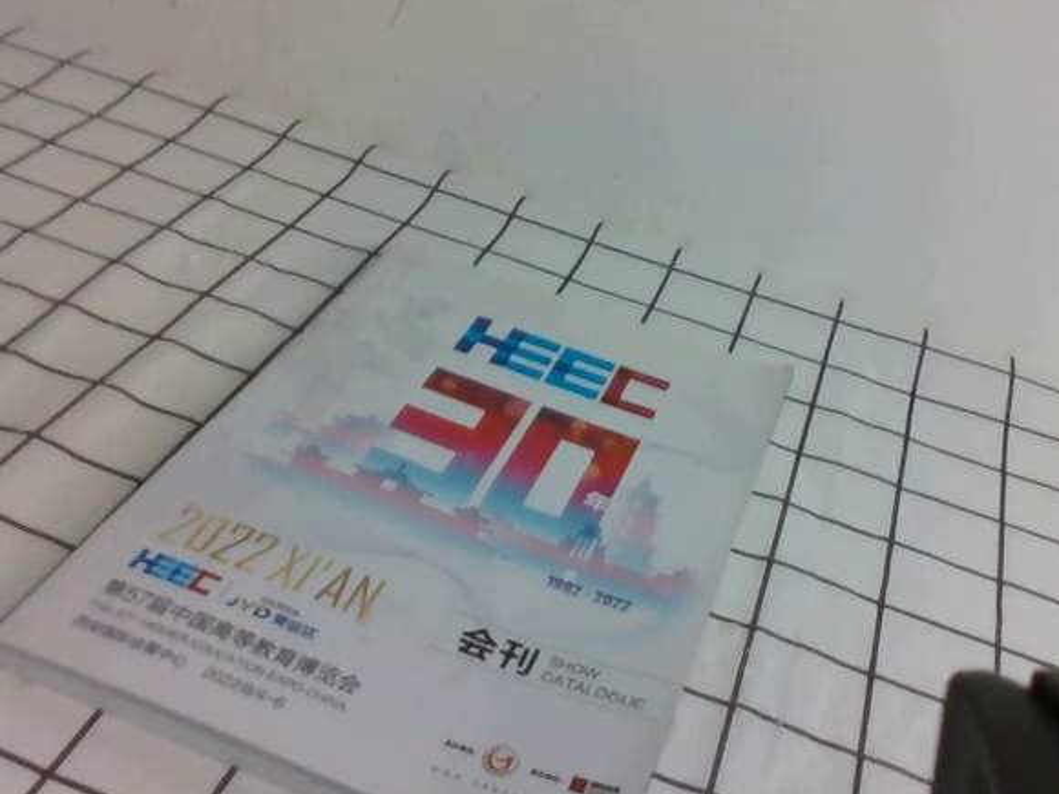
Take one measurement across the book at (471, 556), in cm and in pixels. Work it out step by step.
Real span ≈ 21.6 cm
Endpoints: (176, 454), (701, 636)
Apparent span = √((701 − 176)² + (636 − 454)²) = 556 px
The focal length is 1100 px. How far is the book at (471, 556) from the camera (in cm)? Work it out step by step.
Depth = focal length × real span ÷ apparent span = 1100 × 21.6 ÷ 556 = 42.7 cm
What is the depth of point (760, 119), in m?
0.587
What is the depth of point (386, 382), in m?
0.490
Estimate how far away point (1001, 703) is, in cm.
10.5
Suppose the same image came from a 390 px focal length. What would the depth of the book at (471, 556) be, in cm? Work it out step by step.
Depth = focal length × real span ÷ apparent span = 390 × 21.6 ÷ 556 = 15.2 cm
